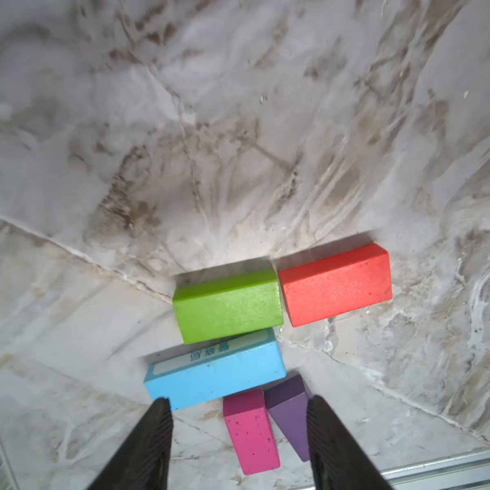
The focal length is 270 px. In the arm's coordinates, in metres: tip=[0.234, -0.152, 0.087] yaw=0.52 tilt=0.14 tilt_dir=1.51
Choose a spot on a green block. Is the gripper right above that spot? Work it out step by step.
Green block: pixel (230, 307)
Where the gripper would land: (230, 308)
Offset right in the picture ≈ 0.000 m
Offset up in the picture ≈ 0.001 m
Picture right, in the arm's axes = (cos(yaw), sin(yaw)) = (cos(0.52), sin(0.52)) = (0.868, 0.497)
Picture up, in the arm's axes = (-sin(yaw), cos(yaw)) = (-0.497, 0.868)
Move = offset right × picture right + offset up × picture up = 0.000 × (0.868, 0.497) + 0.001 × (-0.497, 0.868) = (0.000, 0.001) m
New position = tip + move = (0.234, -0.152) + (0.000, 0.001) = (0.234, -0.151) m
Distance to move = √(0.000² + 0.001²) = 0.001 m
Lined up (within 0.02 m)? 0.001 < 0.02, so yes
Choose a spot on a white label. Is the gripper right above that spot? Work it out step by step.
White label: pixel (205, 354)
Where the gripper would land: (230, 308)
Offset right in the picture ≈ -0.016 m
Offset up in the picture ≈ -0.034 m
Picture right, in the arm's axes = (cos(yaw), sin(yaw)) = (cos(0.52), sin(0.52)) = (0.868, 0.497)
Picture up, in the arm's axes = (-sin(yaw), cos(yaw)) = (-0.497, 0.868)
Move = offset right × picture right + offset up × picture up = -0.016 × (0.868, 0.497) + (-0.034) × (-0.497, 0.868) = (0.003, -0.037) m
New position = tip + move = (0.234, -0.152) + (0.003, -0.037) = (0.237, -0.189) m
Distance to move = √(0.003² + (-0.037)²) = 0.037 m
Lined up (within 0.02 m)? 0.037 ≥ 0.02, so no
